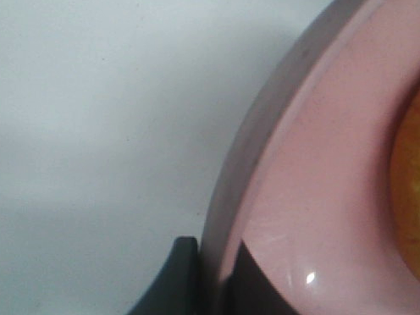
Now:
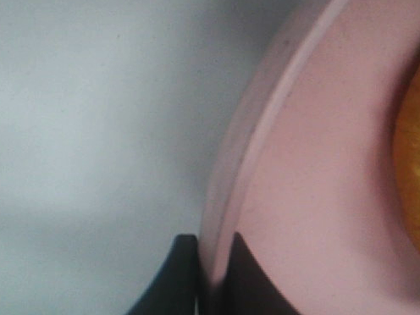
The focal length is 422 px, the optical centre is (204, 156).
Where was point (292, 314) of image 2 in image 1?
on the gripper
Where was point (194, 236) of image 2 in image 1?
on the gripper
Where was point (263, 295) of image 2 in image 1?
on the gripper
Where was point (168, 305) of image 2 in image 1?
on the gripper
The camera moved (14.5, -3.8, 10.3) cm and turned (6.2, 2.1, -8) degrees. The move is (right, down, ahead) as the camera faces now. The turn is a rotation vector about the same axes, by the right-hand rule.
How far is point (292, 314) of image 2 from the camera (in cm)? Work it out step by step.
Same point in image 1: it moves with the camera, so can't triangulate
Depth by eye: about 7.9 cm
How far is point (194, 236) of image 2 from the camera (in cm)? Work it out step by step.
Same point in image 1: it moves with the camera, so can't triangulate
Depth by eye: about 11.7 cm
